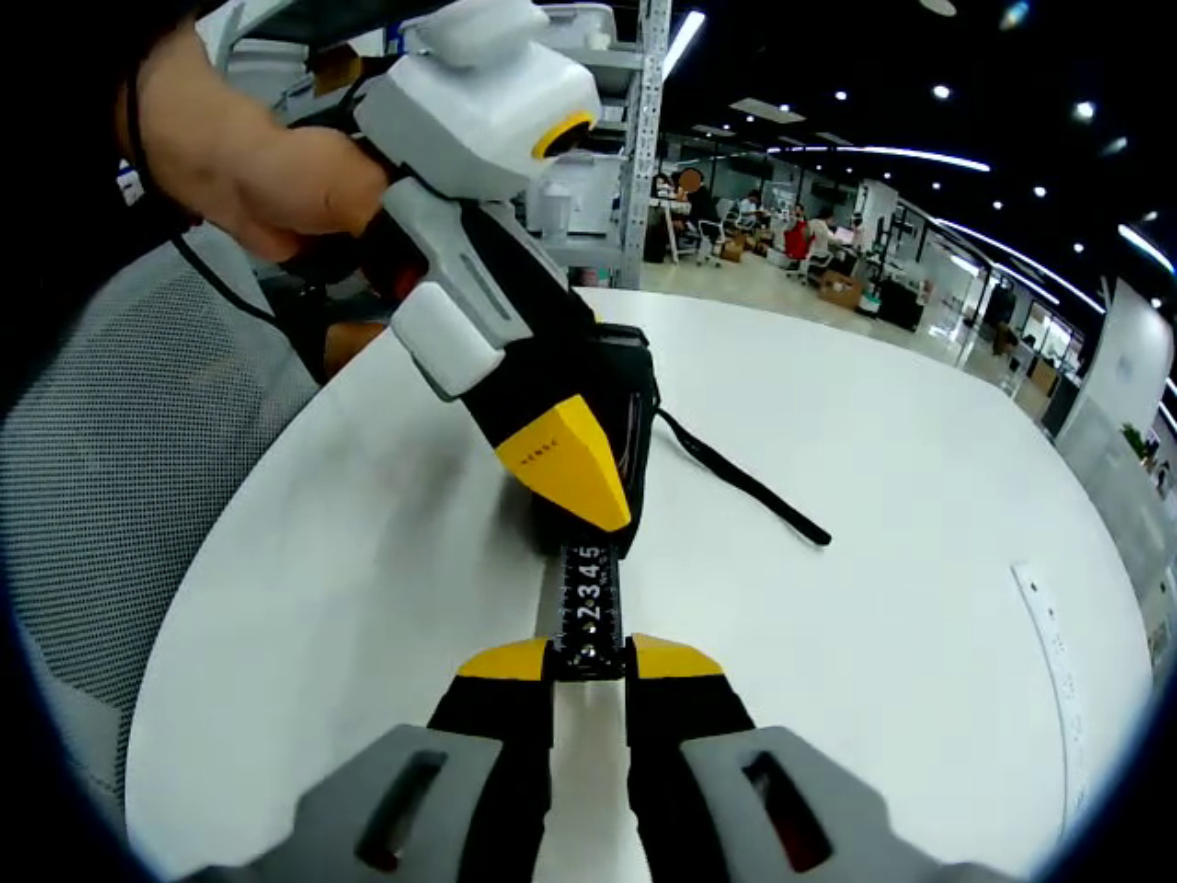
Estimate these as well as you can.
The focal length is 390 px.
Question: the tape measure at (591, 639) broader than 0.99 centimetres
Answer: Yep.

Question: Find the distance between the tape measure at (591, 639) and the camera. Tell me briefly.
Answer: The estimated depth of the tape measure at (591, 639) from the camera is 4.6 inches.

